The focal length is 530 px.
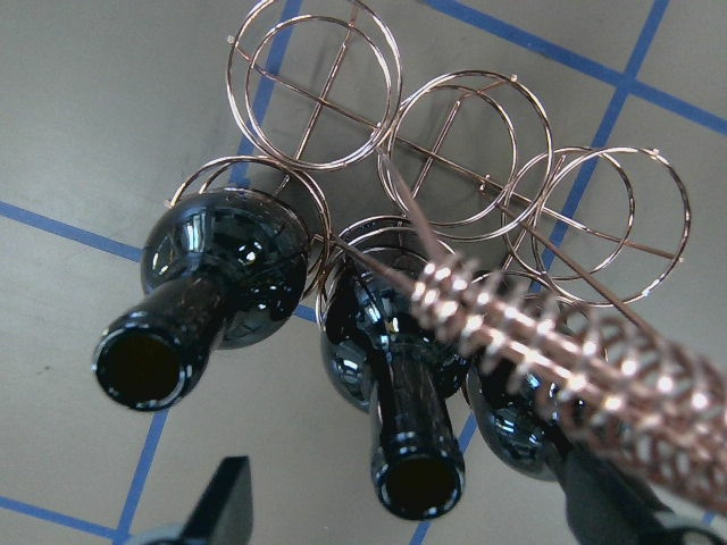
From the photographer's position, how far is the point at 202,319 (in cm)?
15.5

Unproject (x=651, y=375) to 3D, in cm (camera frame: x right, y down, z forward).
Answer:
(6.9, 2.6, 12.9)

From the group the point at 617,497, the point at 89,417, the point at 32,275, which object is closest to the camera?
the point at 617,497

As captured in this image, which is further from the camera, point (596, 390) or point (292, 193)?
point (292, 193)

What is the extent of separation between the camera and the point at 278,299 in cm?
22.1

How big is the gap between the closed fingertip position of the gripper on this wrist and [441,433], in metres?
0.015

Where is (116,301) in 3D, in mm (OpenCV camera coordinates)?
(-190, 24, 393)

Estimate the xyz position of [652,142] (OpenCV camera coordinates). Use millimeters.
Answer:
(206, -93, 383)

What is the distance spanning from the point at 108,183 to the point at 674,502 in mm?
530

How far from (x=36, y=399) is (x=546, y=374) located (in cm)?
41.6

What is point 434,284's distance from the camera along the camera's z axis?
0.489 feet

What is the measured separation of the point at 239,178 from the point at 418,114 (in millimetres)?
136

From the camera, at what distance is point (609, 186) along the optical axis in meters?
0.389

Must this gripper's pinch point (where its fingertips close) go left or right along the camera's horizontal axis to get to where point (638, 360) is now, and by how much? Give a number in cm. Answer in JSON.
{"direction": "right", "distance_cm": 5.6}

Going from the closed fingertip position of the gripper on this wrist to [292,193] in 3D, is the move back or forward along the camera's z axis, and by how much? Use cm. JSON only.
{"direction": "forward", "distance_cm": 21.9}

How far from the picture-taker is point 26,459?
420 mm

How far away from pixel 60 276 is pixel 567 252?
14.94 inches

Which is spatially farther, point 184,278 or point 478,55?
point 478,55

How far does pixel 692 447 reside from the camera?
4.76 inches

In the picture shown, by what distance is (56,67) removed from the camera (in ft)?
1.163

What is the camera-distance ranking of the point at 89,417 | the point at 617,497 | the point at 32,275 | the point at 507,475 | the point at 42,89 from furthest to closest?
the point at 507,475 → the point at 89,417 → the point at 32,275 → the point at 42,89 → the point at 617,497

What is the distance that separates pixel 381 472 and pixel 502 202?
0.245 meters

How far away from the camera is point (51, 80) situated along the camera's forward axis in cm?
35.6

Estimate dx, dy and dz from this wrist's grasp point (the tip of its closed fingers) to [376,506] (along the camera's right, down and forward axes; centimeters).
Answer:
(-0.6, 14.1, 28.3)

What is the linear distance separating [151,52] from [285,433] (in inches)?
11.76

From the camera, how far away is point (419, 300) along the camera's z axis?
15.4cm
